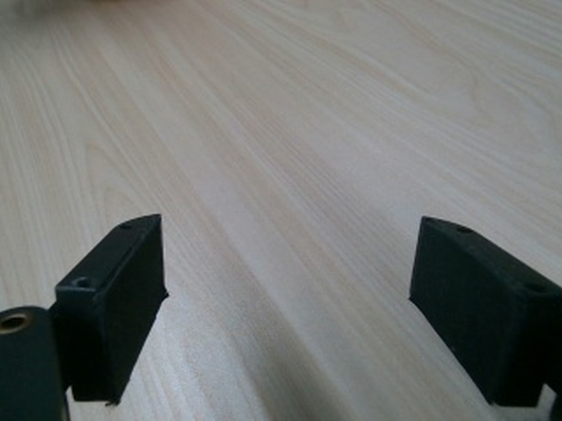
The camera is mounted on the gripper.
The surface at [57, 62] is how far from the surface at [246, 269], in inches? I get 9.0 in.
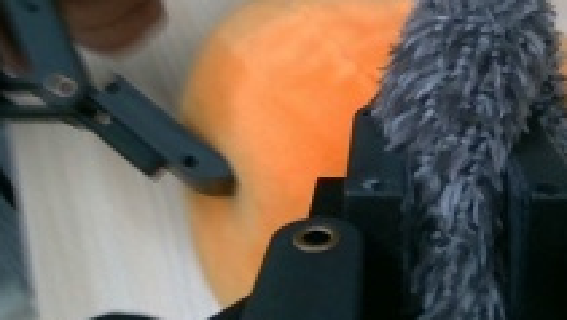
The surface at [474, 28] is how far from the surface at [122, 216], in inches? I get 8.1 in.
